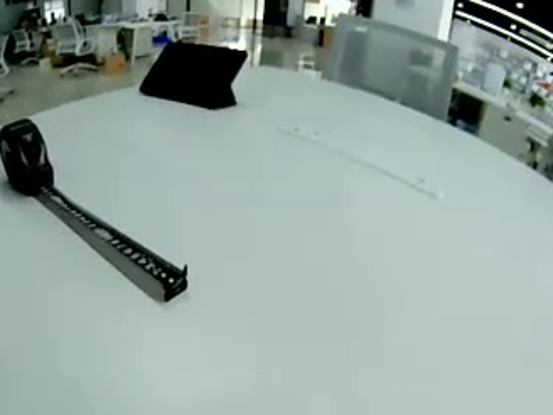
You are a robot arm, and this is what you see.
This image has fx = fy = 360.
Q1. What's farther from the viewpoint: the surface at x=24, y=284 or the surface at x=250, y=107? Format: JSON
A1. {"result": "surface at x=250, y=107"}

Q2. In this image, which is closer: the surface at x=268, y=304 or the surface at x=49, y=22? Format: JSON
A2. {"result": "surface at x=268, y=304"}

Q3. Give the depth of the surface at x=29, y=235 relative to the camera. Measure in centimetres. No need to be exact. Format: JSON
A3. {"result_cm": 29}

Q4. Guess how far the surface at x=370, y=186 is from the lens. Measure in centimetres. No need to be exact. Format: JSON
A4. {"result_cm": 47}

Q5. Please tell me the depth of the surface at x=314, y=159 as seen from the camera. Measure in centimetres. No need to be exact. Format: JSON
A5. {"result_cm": 51}

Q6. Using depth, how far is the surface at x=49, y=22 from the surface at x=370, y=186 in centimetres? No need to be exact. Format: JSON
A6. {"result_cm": 605}

